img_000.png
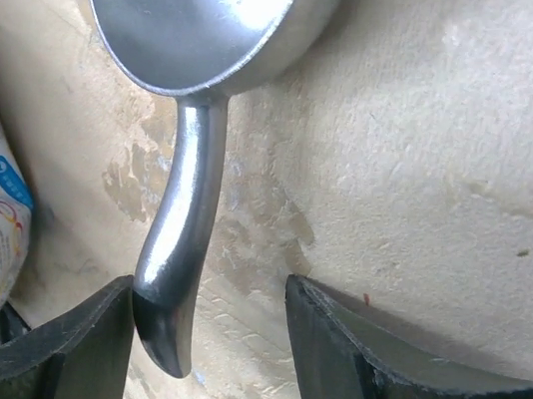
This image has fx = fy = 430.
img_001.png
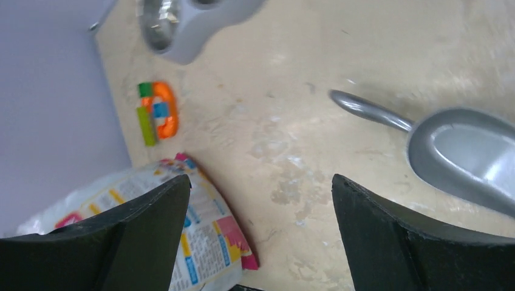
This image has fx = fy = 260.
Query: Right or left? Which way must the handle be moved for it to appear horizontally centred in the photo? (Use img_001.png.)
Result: Left.
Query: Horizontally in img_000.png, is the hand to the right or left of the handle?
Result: Right.
